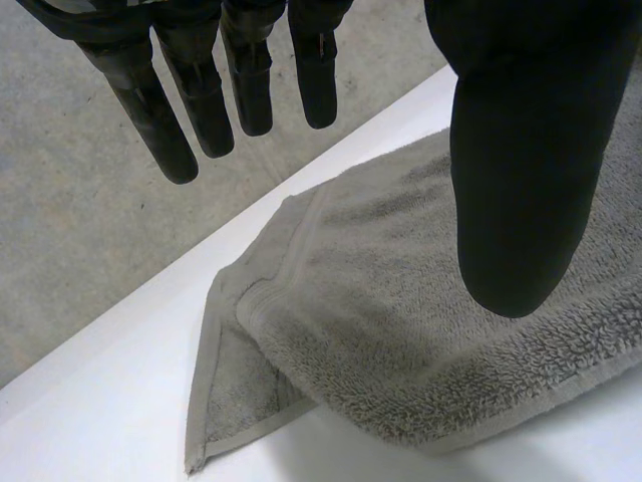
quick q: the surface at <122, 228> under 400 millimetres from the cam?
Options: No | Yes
No
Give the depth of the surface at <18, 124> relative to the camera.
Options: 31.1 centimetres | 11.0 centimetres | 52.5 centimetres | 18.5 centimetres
52.5 centimetres
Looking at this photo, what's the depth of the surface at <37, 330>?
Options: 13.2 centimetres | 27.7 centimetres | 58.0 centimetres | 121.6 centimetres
58.0 centimetres
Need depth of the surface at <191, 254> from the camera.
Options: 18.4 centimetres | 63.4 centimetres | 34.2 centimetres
63.4 centimetres
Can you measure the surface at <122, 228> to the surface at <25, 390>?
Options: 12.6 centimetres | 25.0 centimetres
25.0 centimetres
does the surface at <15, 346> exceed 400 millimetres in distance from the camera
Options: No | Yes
Yes
